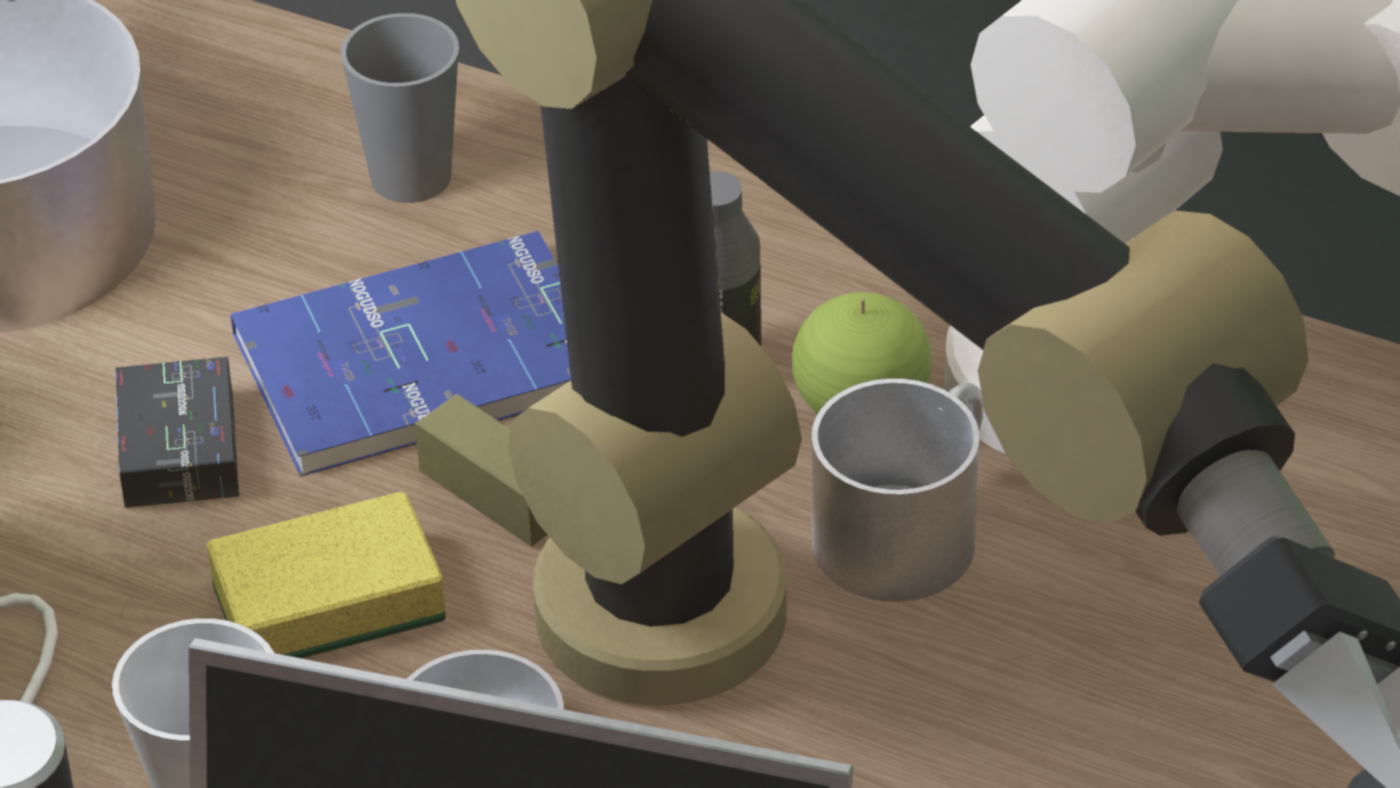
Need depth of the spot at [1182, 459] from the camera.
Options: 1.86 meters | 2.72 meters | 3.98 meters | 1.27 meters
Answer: 1.86 meters
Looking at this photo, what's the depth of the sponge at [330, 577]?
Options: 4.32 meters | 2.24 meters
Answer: 2.24 meters
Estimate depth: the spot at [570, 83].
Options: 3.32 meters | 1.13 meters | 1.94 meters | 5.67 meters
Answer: 1.94 meters
